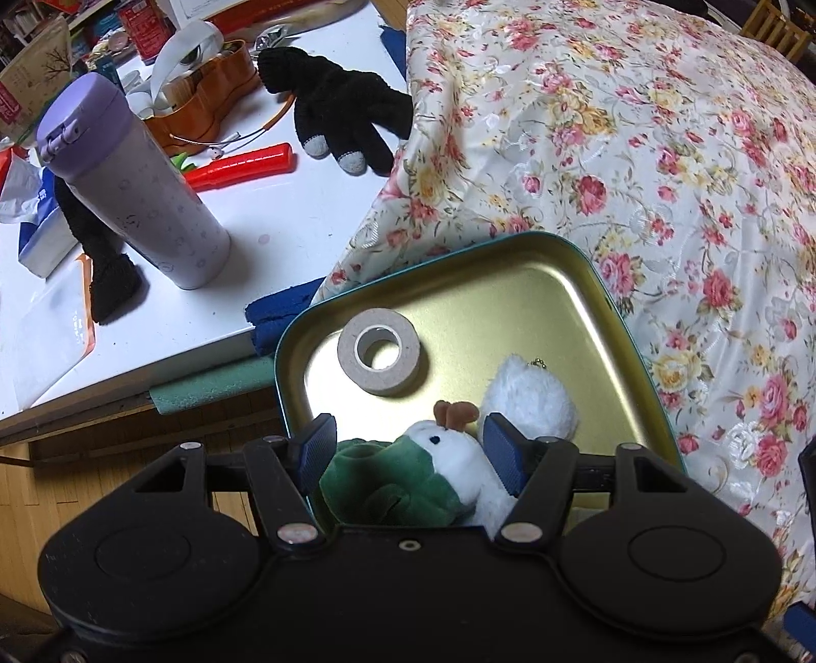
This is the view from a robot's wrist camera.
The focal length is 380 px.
What horizontal direction, left or right, takes the tape roll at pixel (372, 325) to the gold tin tray at pixel (528, 296) in this picture?
right
Is the measured width of the tape roll above 3.2 centimeters? Yes or no?
yes
